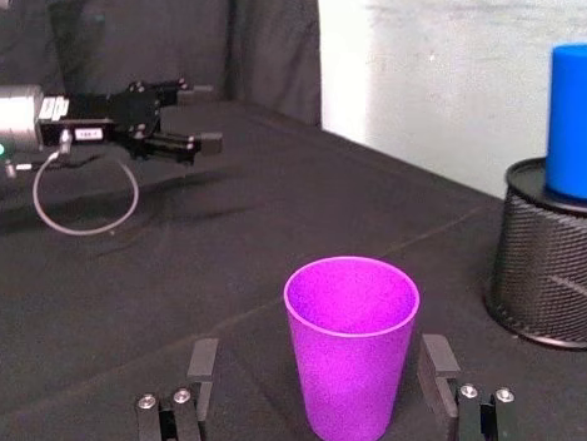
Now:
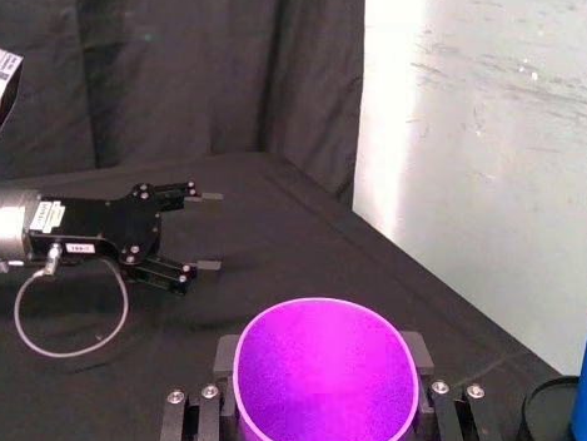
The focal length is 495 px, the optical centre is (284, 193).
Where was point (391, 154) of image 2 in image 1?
[352, 99]
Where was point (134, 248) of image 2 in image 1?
[140, 126]
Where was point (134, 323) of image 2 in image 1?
[142, 220]
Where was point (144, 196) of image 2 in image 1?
[141, 89]
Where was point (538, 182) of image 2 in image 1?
[491, 90]
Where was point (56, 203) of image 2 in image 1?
[60, 98]
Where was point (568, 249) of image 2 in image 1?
[524, 145]
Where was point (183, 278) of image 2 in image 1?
[190, 146]
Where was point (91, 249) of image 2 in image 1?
[99, 135]
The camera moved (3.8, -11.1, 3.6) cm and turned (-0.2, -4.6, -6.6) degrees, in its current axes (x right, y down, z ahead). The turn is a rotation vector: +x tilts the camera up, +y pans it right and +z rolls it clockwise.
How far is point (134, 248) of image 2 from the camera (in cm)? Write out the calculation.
Same point in image 1: (140, 126)
Lens distortion: small
Without the rotation = (140, 126) rotated by (0.2, 4.6, 6.6) degrees = (191, 112)
Parallax in y = 112 − 248 = -136 px
Pixels from centre = 112 − 193 = -81 px
Depth = (focal length × move down − pixels from centre × move ahead) ÷ parallax = (495 × (-11.1) − (-81) × 3.6) ÷ (-136) = (-5494.5 − (-291.6)) ÷ (-136) = -5202.9 ÷ (-136) = 38.3 cm
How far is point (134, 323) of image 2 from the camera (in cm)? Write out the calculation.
Same point in image 1: (142, 220)
Lens distortion: small
Without the rotation = (142, 220) rotated by (0.2, 4.6, 6.6) degrees = (182, 204)
Parallax in y = 204 − 323 = -119 px
Pixels from centre = 204 − 193 = 11 px
Depth = (focal length × move down − pixels from centre × move ahead) ÷ parallax = (495 × (-11.1) − 11 × 3.6) ÷ (-119) = (-5494.5 − 39.6) ÷ (-119) = -5534.1 ÷ (-119) = 46.5 cm
